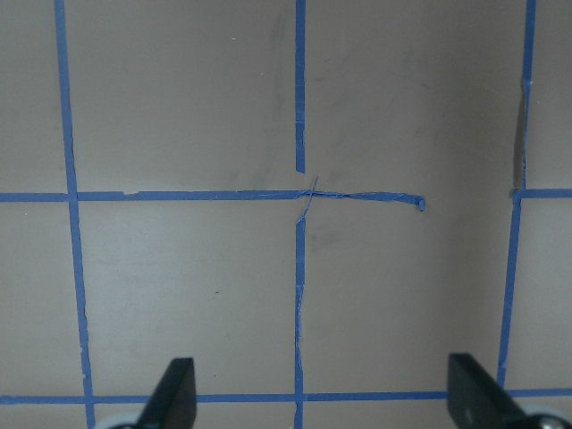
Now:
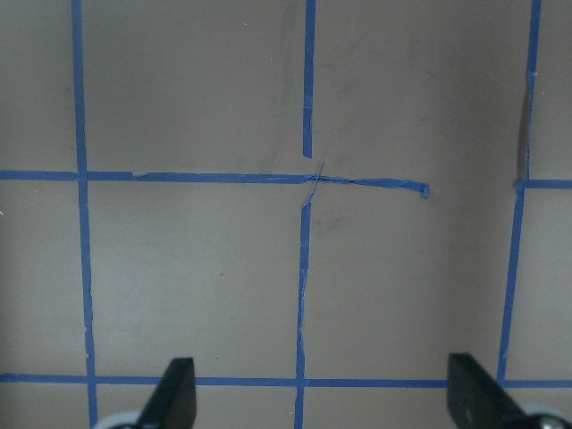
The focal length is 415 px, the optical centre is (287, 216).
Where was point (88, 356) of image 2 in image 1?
[84, 376]
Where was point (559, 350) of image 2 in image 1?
[558, 359]
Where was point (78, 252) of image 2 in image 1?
[71, 273]
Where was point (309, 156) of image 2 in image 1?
[302, 171]
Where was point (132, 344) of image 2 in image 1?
[129, 364]
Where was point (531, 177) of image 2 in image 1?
[527, 187]
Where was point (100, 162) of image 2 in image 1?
[90, 182]
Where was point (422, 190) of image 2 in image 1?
[417, 203]
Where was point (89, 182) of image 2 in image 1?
[80, 203]
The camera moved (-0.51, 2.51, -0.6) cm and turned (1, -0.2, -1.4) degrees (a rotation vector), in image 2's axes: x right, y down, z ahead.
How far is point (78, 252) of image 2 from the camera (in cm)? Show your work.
Same point in image 1: (71, 273)
Lens distortion: small
With the camera's turn undone = (71, 273) rotated by (-1, 0.2, 1.4) degrees = (71, 275)
Shift in y = 275 − 252 = 23 px
Pixels from centre = 275 − 216 = 59 px
Depth = (focal length × move down − pixels from centre × move ahead) / shift = (415 × 2.51 − 59 × (-0.6)) / 23 = (1041.65 − (-35.4)) / 23 = 1077.05 / 23 = 46.8 cm
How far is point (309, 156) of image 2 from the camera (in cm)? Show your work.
Same point in image 1: (302, 171)
Lens distortion: small
With the camera's turn undone = (302, 171) rotated by (-1, 0.2, 1.4) degrees = (304, 179)
Shift in y = 179 − 156 = 23 px
Pixels from centre = 179 − 216 = -37 px
Depth = (focal length × move down − pixels from centre × move ahead) / shift = (415 × 2.51 − (-37) × (-0.6)) / 23 = (1041.65 − 22.2) / 23 = 1019.45 / 23 = 44.3 cm
